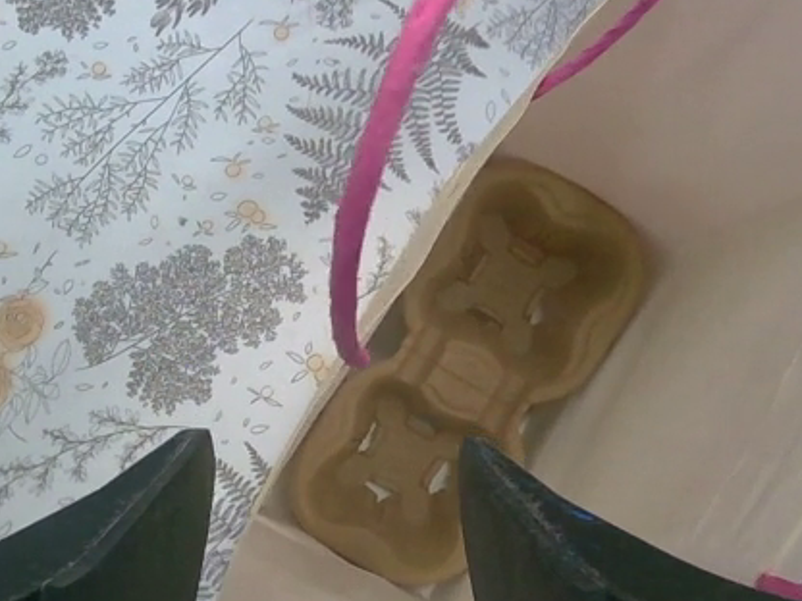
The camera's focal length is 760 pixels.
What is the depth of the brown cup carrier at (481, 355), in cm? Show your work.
Actual size ≈ 21.2 cm
Endpoints: (347, 560), (589, 192)
Apparent size = √((589 − 347)² + (560 − 192)²) = 440 px
Depth = focal length × actual size / apparent size = 760 × 21.2 / 440 = 36.6 cm
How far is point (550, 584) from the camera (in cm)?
8.4
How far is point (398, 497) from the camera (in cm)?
39.2
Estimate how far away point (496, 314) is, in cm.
37.9
